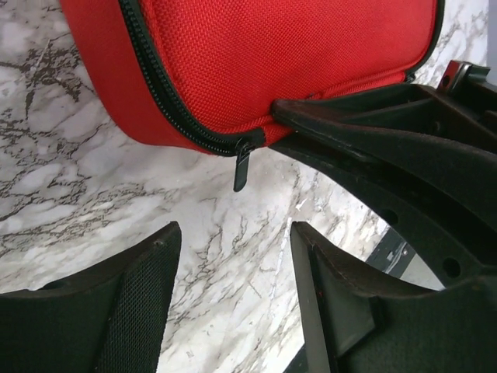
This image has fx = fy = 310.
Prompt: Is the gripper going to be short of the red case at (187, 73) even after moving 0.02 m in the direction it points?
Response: yes

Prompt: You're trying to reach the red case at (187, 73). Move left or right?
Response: Left, that's it.

